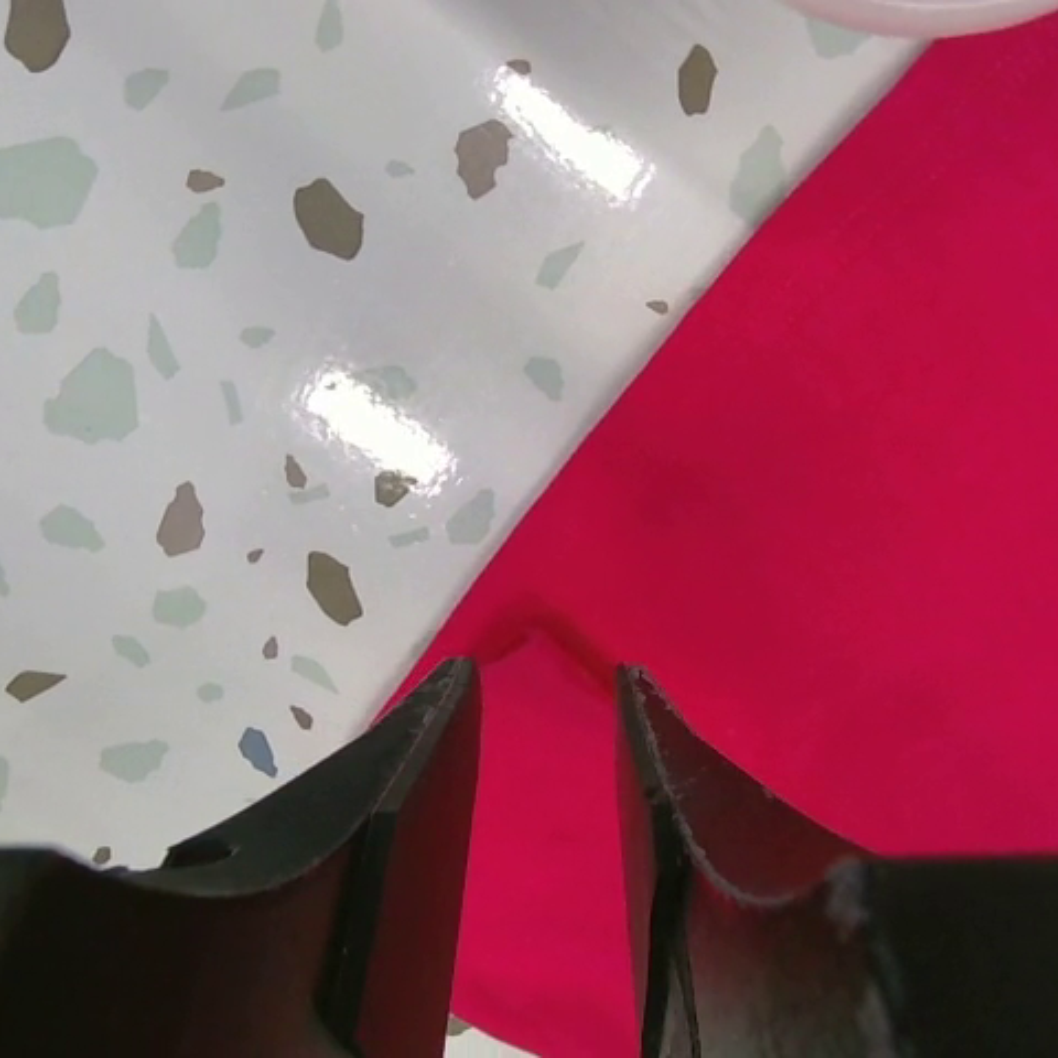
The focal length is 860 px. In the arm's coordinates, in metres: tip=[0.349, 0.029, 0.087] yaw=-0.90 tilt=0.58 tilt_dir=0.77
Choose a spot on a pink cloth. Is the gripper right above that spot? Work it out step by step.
Pink cloth: at (926, 516)
Spot straight below the gripper: (574, 555)
Gap right in the image ≈ 0.088 m
Gap up in the image ≈ 0.012 m
Image right, in the arm's axes = (cos(yaw), sin(yaw)) = (cos(-0.90), sin(-0.90)) = (0.622, -0.783)
Image up, in the arm's axes = (-sin(yaw), cos(yaw)) = (0.783, 0.622)
Move = gap right * image right + gap up * image up = 0.088 * (0.622, -0.783) + 0.012 * (0.783, 0.622) = (0.064, -0.061) m
New position = tip + move = (0.349, 0.029) + (0.064, -0.061) = (0.413, -0.032) m
Distance to move = sqrt(0.064^2 + (-0.061)^2) = 0.088 m
Lined up (within 0.02 m)? 0.088 >= 0.02, so no
